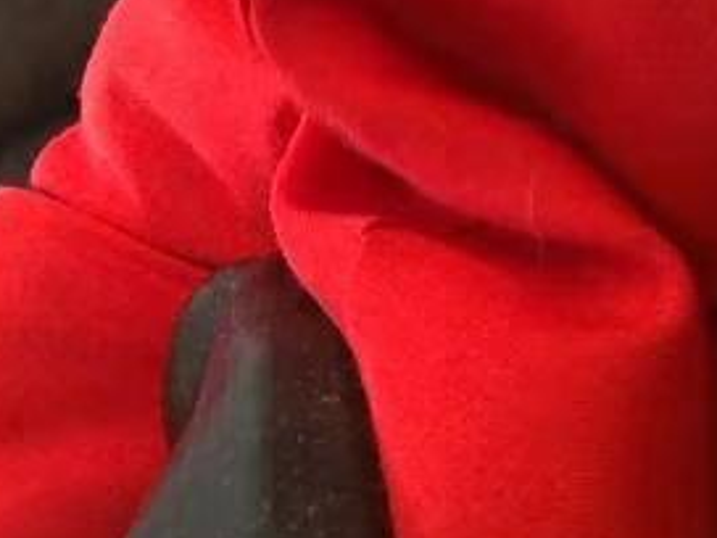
Which is at a greater distance from the camera, the spot at pixel (138, 301) or the spot at pixel (346, 296)? Answer: The spot at pixel (138, 301).
Which is at a greater distance from the camera, the spot at pixel (6, 507) or the red cloth at (488, 257)? Answer: The spot at pixel (6, 507).
Which is at a greater distance from the camera, the spot at pixel (694, 77) or the spot at pixel (125, 283)? Answer: The spot at pixel (125, 283).
What's the camera's distance to the spot at pixel (330, 1), in cm? Answer: ~6.4 cm.
does the spot at pixel (454, 241) sit further than 4 cm away from the lens
True or false? Answer: True.
